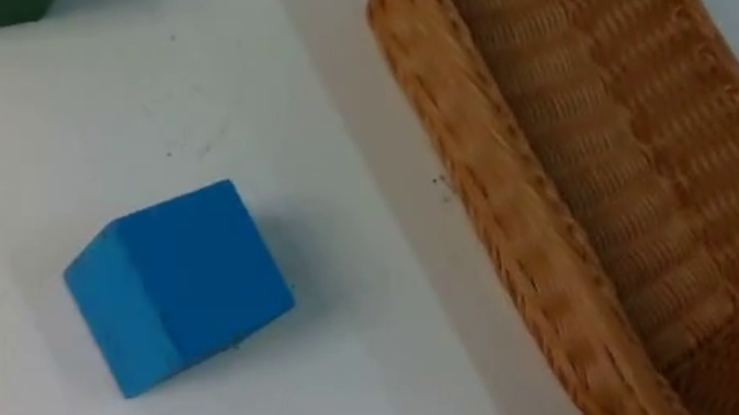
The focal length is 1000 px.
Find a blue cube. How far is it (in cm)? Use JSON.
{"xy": [176, 280], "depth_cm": 32.5}
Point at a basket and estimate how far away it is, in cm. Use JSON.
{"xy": [682, 275], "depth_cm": 53.7}
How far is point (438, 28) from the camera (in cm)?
43.5
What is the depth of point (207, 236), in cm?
33.6
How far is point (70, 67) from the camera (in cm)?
39.6
